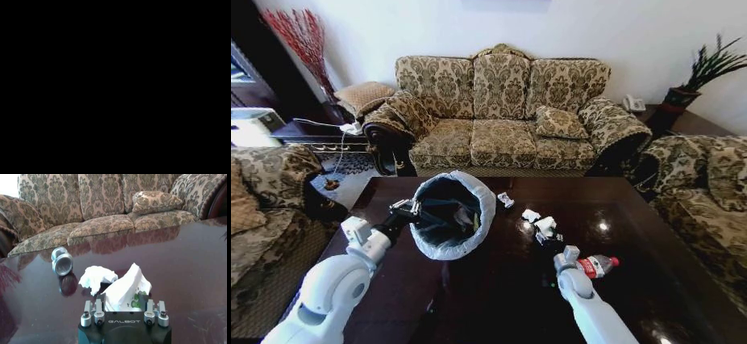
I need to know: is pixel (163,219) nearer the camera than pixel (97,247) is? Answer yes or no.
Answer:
No.
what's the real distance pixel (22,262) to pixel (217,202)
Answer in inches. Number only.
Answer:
51.9
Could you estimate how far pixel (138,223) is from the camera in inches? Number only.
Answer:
38.7
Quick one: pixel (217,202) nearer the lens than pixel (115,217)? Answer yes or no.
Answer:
Yes.
